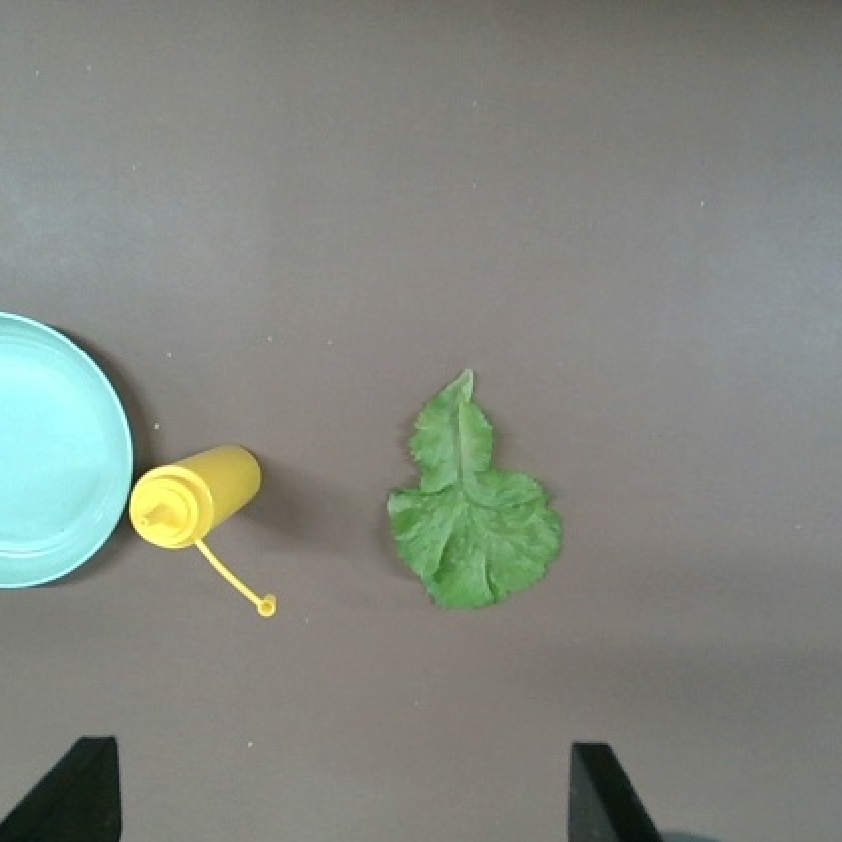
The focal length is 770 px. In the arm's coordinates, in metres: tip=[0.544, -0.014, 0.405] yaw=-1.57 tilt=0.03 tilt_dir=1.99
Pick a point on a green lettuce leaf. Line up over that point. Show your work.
Green lettuce leaf: at (479, 527)
Spot straight below the gripper: (397, 491)
Error right in the picture ≈ 0.060 m
Error up in the picture ≈ -0.026 m
Picture right, in the arm's axes = (cos(yaw), sin(yaw)) = (cos(-1.57), sin(-1.57)) = (0.001, -1.000)
Picture up, in the arm's axes = (-sin(yaw), cos(yaw)) = (1.000, 0.001)
Move = error right × picture right + error up × picture up = 0.060 × (0.001, -1.000) + (-0.026) × (1.000, 0.001) = (-0.026, -0.060) m
Goal = tip + move = (0.544, -0.014) + (-0.026, -0.060) = (0.518, -0.074) m
Distance to move = √((-0.026)² + (-0.060)²) = 0.065 m
Lined up to begin with (within 0.02 m)? 0.065 ≥ 0.02, so no
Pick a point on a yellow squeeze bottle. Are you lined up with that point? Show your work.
Yellow squeeze bottle: at (183, 497)
Spot straight below the gripper: (397, 491)
Error right in the picture ≈ -0.112 m
Error up in the picture ≈ 0.018 m
Picture right, in the arm's axes = (cos(yaw), sin(yaw)) = (cos(-1.57), sin(-1.57)) = (0.001, -1.000)
Picture up, in the arm's axes = (-sin(yaw), cos(yaw)) = (1.000, 0.001)
Move = error right × picture right + error up × picture up = -0.112 × (0.001, -1.000) + 0.018 × (1.000, 0.001) = (0.018, 0.112) m
Goal = tip + move = (0.544, -0.014) + (0.018, 0.112) = (0.562, 0.098) m
Distance to move = √(0.018² + 0.112²) = 0.113 m
Lined up (within 0.02 m)? 0.113 ≥ 0.02, so no
